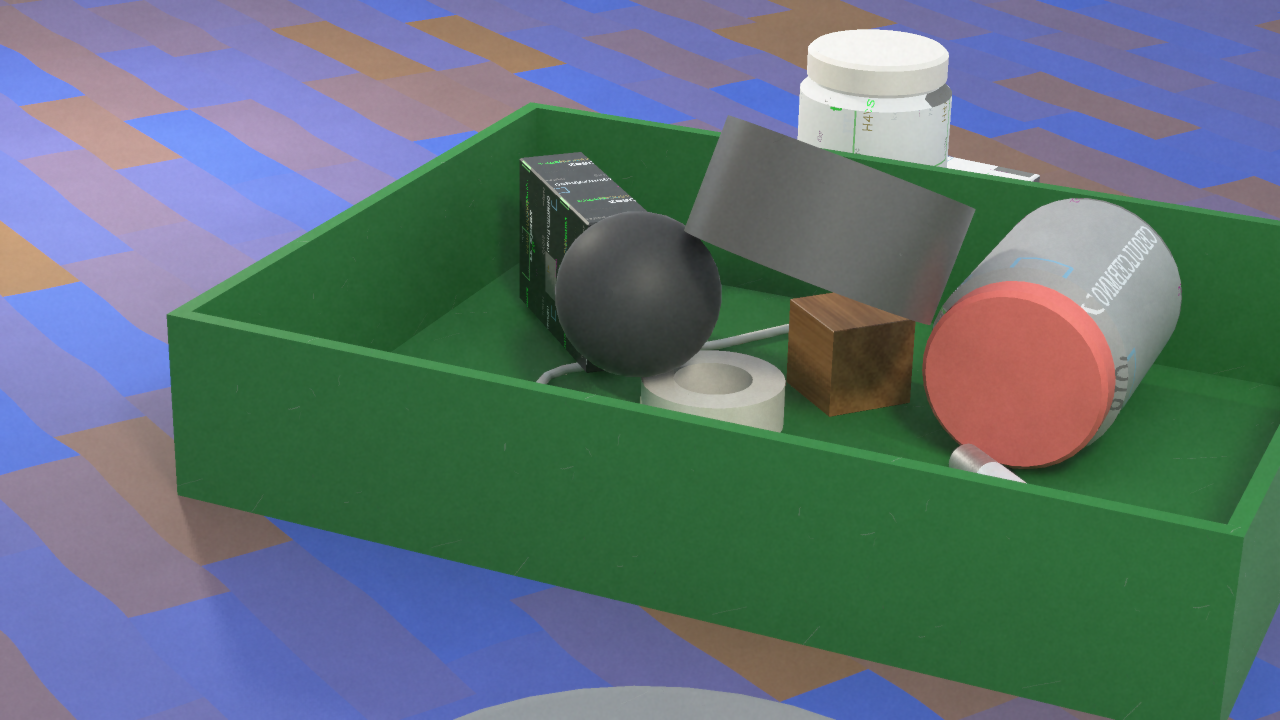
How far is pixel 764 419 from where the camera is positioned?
0.972 meters

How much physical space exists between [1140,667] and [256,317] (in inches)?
14.62

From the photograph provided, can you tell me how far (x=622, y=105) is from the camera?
4.629 feet

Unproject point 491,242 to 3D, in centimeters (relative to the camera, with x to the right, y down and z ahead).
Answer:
(-6.9, -5.5, 113.6)

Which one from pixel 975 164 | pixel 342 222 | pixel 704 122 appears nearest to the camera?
pixel 342 222

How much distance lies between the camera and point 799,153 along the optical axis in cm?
90.8

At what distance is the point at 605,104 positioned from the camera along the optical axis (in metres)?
1.412

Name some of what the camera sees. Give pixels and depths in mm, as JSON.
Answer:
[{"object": "cube", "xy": [848, 354], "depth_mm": 1003}, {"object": "jar", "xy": [1052, 333], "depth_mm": 933}]

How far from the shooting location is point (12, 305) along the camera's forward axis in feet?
3.651

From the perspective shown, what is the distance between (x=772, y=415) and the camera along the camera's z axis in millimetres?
976

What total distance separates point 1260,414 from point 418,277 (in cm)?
36.5

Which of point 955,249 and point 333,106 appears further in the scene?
point 333,106

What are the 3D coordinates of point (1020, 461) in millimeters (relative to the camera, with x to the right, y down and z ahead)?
(149, 40, 958)

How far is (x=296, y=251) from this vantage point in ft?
3.201

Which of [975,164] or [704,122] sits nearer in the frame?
[975,164]

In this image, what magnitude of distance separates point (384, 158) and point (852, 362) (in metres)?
0.397

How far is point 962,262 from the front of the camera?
3.579 feet

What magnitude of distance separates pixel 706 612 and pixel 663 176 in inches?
13.08
